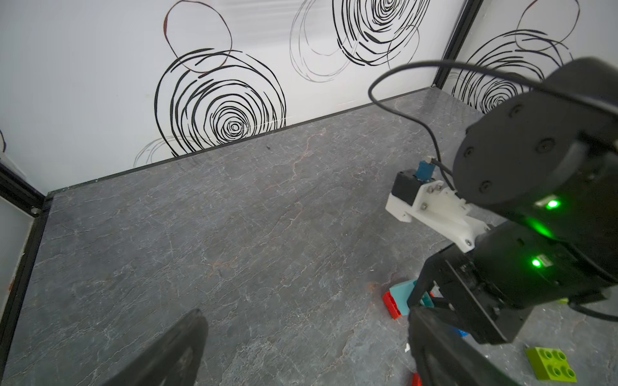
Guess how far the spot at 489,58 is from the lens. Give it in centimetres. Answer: approximately 67.4 centimeters
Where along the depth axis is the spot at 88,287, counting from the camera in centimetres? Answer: approximately 33.1 centimeters
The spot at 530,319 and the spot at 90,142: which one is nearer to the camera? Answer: the spot at 530,319
